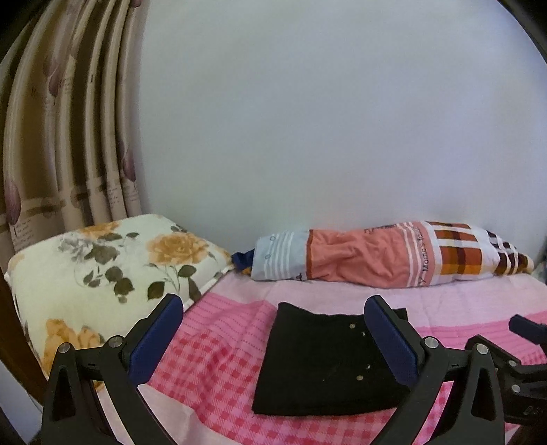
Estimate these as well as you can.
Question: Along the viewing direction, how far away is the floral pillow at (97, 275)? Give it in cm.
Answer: ~34.4 cm

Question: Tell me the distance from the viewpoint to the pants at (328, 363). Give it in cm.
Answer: ~27.2 cm

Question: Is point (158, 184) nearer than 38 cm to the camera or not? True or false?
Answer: false

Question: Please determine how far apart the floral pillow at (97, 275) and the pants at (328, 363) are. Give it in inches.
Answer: ~19.1 in

